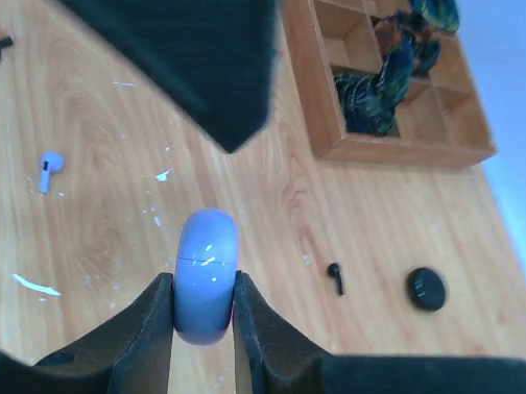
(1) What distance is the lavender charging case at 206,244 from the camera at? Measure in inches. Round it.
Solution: 5 inches, roughly.
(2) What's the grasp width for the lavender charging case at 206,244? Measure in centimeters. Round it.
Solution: Close to 2 centimeters.
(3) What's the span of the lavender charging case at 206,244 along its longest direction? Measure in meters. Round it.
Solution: Roughly 0.05 meters.
